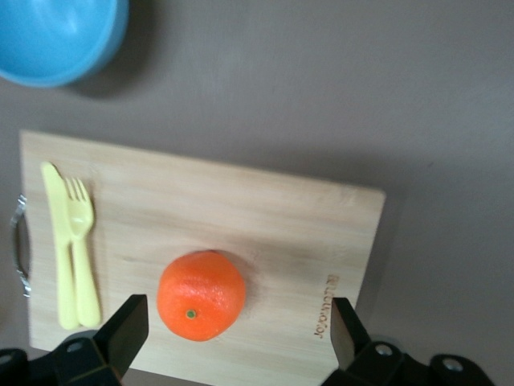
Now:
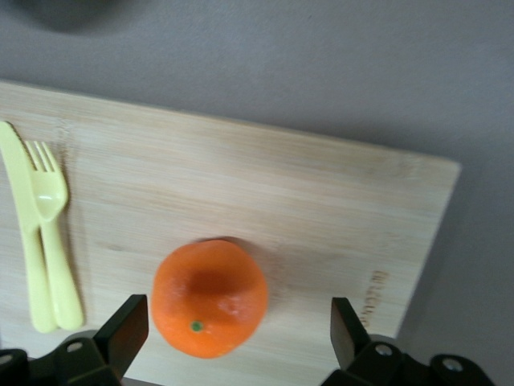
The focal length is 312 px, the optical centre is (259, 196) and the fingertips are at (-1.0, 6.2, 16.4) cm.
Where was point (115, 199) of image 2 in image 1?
[130, 221]
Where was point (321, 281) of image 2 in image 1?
[288, 284]
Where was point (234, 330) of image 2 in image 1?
[220, 317]
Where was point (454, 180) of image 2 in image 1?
[382, 205]
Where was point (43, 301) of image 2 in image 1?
[69, 303]
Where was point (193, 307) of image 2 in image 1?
[189, 300]
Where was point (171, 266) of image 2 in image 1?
[173, 270]
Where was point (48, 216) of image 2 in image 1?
[78, 235]
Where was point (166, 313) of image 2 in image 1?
[168, 304]
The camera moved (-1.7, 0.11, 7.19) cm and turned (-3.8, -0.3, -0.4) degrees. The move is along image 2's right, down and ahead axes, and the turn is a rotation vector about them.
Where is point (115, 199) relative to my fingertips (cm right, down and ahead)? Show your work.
Same point in image 1: (130, 221)
Lens distortion: small
Corrected for the turn = (130, 221) rotated by (3.8, 0.3, 0.4) degrees = (132, 199)
Disparity in x = 132 - 115 = 17 px
Pixels from centre = 132 - 259 = -127 px
Depth = (focal length * move right - pixels from centre * move ahead) / disparity = (312 * (-1.7) - (-127) * 7.19) / 17 = (-530.4 - (-913.13)) / 17 = 382.73 / 17 = 22.5 cm
Right of the camera = (x - centre x) * depth / focal length = (115 - 259) * 22.5 / 312 = -10.4 cm
Down from the camera = (y - centre y) * depth / focal length = (199 - 196) * 22.5 / 312 = 0.2 cm
From the fingertips = (right, down, depth) - fingertips = (-10.4, 0.2, 22.5) - (-1.0, 6.2, 16.4) = (-9.4, -6.0, 6.1) cm
Between the fingers? no
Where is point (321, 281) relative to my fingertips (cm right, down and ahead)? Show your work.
Same point in image 1: (288, 284)
Lens distortion: small
Corrected for the turn = (288, 284) rotated by (3.8, 0.3, 0.4) degrees = (289, 262)
Disparity in x = 289 - 321 = -32 px
Pixels from centre = 289 - 259 = 30 px
Depth = (focal length * move right - pixels from centre * move ahead) / disparity = (312 * (-1.7) - 30 * 7.19) / (-32) = (-530.4 - 215.7) / (-32) = -746.1 / (-32) = 23.3 cm
Right of the camera = (x - centre x) * depth / focal length = (321 - 259) * 23.3 / 312 = 4.6 cm
Down from the camera = (y - centre y) * depth / focal length = (281 - 196) * 23.3 / 312 = 6.3 cm
From the fingertips = (right, down, depth) - fingertips = (4.6, 6.3, 23.3) - (-1.0, 6.2, 16.4) = (5.6, 0.1, 6.9) cm
Between the fingers? no
